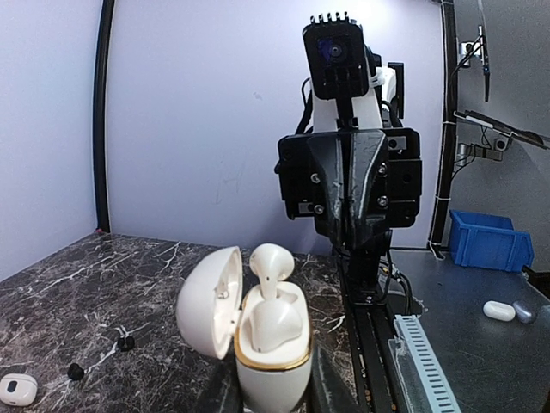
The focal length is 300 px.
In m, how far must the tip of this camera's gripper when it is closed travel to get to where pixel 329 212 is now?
0.072

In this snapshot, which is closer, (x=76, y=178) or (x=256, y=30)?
(x=256, y=30)

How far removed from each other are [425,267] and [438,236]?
14.6cm

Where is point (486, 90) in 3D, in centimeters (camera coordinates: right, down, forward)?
(59.1, -31.6, 60.0)

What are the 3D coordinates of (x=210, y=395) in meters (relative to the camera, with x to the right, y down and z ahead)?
(-0.014, 0.047, 0.063)

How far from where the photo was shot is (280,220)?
2.619 ft

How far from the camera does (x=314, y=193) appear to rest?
0.200 m

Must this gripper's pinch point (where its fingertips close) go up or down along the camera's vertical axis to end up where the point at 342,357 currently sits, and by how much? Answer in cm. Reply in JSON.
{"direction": "down", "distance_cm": 15.2}

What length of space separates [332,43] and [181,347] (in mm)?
398

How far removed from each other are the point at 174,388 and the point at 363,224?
0.327 ft

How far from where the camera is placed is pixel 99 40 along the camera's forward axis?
72.5 cm

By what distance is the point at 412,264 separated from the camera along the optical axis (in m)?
0.657

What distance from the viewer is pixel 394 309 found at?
18.83 inches

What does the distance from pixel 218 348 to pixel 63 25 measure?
2.994ft

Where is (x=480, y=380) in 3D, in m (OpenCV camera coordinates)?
(0.285, 0.231, 0.275)

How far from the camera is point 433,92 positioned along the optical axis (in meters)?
0.657

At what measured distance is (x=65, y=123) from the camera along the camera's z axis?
671 millimetres

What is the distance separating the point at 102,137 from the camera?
81.1 centimetres

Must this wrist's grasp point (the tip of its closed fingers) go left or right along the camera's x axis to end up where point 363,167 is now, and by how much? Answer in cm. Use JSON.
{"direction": "right", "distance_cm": 4.7}

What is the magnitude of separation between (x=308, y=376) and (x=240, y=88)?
75.8 cm

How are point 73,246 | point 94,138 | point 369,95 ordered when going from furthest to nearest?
point 94,138 > point 73,246 > point 369,95

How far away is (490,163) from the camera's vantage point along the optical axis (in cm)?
75.7

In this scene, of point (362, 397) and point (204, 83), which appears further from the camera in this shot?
point (204, 83)

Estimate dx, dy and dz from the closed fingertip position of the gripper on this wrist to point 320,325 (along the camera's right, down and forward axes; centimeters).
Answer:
(8.1, 13.3, 34.7)

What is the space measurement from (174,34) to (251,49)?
9.35 inches

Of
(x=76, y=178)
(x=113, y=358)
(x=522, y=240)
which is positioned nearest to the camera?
(x=113, y=358)
